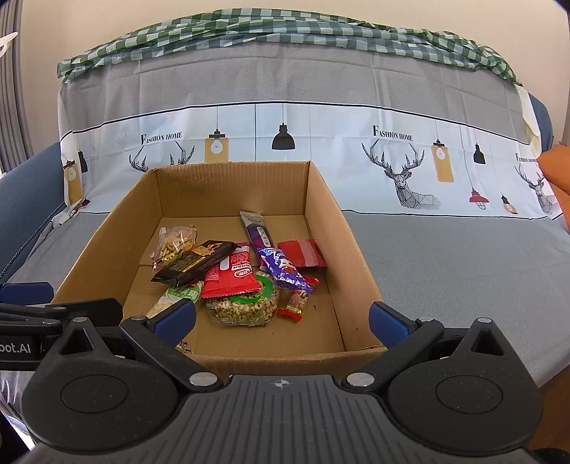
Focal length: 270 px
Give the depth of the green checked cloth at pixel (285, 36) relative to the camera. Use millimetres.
Close to 537 mm.
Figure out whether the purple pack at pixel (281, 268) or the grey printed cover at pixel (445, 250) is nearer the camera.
the purple pack
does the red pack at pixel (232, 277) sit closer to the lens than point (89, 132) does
yes
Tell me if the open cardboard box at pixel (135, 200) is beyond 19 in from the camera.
no
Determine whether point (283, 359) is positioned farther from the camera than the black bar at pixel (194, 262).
no
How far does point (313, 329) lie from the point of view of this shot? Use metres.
The camera is 0.282 m from point (313, 329).
